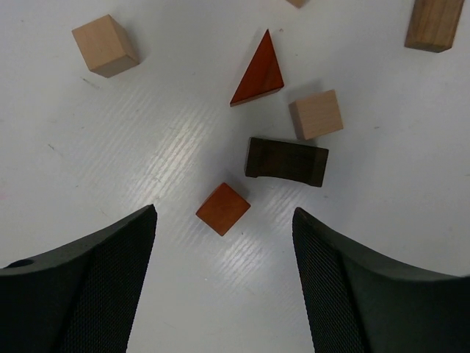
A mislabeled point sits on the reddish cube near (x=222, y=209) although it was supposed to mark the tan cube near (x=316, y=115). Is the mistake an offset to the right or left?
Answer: Left.
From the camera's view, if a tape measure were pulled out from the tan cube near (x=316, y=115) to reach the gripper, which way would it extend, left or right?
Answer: Left.
